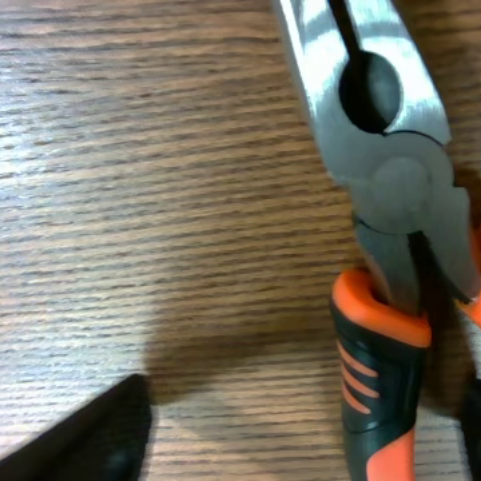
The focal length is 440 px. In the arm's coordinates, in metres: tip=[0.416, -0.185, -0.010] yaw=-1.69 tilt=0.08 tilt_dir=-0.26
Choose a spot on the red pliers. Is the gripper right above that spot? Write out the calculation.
Red pliers: pixel (376, 112)
Going straight down, the gripper lands at: (303, 388)
Error right in the image ≈ 0.011 m
Error up in the image ≈ 0.061 m
Image right, in the arm's axes = (cos(yaw), sin(yaw)) = (cos(-1.69), sin(-1.69)) = (-0.119, -0.993)
Image up, in the arm's axes = (-sin(yaw), cos(yaw)) = (0.993, -0.119)
Move = error right * image right + error up * image up = 0.011 * (-0.119, -0.993) + 0.061 * (0.993, -0.119) = (0.059, -0.018) m
New position = tip + move = (0.416, -0.185) + (0.059, -0.018) = (0.475, -0.203) m
Length of the move = sqrt(0.059^2 + (-0.018)^2) = 0.062 m
Lined up (within 0.02 m)? 0.062 >= 0.02, so no
